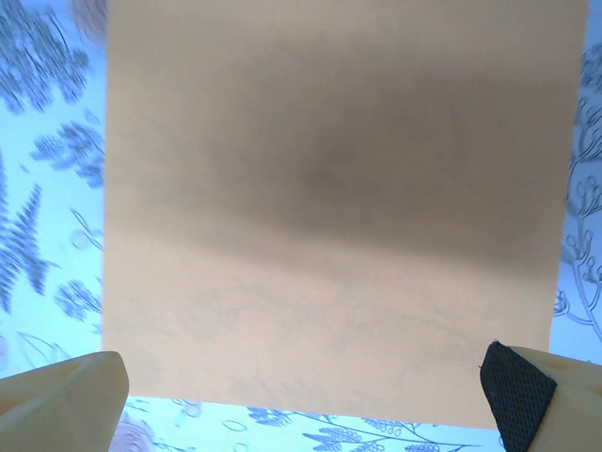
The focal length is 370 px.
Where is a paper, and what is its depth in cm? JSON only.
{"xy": [337, 173], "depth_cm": 15.4}
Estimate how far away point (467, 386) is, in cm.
15.7
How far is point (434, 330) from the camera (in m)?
0.156
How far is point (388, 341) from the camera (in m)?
0.158
